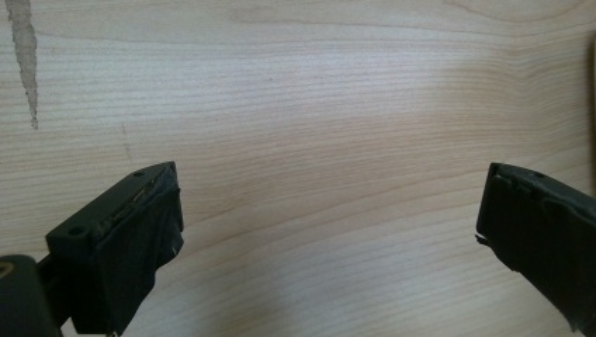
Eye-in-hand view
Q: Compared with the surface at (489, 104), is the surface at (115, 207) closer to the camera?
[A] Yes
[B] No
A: A
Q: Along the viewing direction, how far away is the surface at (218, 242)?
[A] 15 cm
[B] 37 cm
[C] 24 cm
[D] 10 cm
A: A
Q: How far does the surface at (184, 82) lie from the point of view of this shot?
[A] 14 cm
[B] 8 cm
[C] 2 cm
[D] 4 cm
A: A
